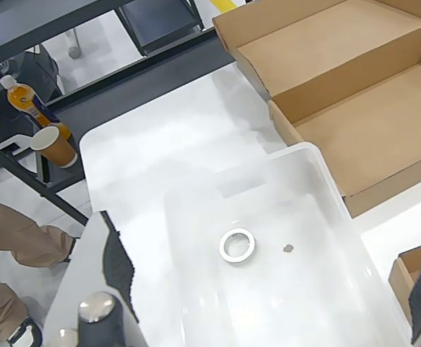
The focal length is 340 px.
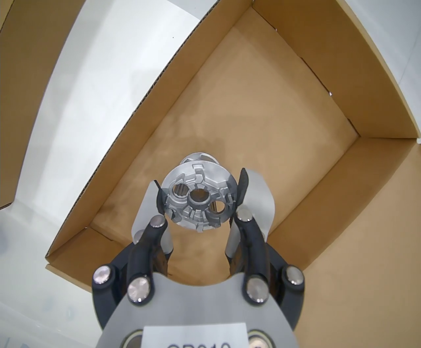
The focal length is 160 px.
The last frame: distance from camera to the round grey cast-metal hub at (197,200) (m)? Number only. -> 0.114
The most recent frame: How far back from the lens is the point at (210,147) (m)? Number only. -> 0.184
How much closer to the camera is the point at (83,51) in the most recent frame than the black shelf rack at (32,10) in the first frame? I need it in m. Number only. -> 0.640
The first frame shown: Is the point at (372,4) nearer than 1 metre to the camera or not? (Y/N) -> Y
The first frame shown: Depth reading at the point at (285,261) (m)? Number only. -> 0.425
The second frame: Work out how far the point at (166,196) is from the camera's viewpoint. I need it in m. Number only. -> 0.112
